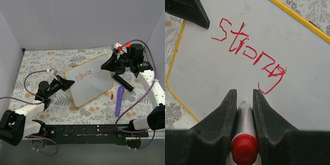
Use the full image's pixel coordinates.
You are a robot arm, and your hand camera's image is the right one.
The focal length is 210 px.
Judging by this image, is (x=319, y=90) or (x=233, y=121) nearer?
(x=233, y=121)

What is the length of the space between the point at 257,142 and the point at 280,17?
20.6 centimetres

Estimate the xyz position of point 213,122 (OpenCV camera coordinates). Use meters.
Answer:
(-0.015, 0.017, 0.091)

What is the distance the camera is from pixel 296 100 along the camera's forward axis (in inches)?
10.97

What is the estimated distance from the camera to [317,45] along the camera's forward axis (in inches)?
9.61

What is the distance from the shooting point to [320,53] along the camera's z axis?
246mm

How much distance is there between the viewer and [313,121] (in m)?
0.28

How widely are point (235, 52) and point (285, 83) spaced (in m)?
0.09

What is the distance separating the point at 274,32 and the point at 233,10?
0.223 ft

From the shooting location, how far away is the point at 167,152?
0.108ft

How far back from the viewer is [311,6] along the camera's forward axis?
0.55 m

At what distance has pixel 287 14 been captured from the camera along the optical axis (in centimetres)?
25.1

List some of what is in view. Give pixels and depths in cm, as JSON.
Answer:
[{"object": "red-capped white marker", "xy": [244, 142], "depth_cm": 8.0}]

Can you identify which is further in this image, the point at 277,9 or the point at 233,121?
the point at 277,9

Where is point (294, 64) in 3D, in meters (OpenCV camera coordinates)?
(0.060, -0.023, 0.266)

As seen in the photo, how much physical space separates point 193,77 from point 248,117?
280 millimetres

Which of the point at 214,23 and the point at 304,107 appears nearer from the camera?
the point at 304,107

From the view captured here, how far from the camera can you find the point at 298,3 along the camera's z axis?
1.820 ft
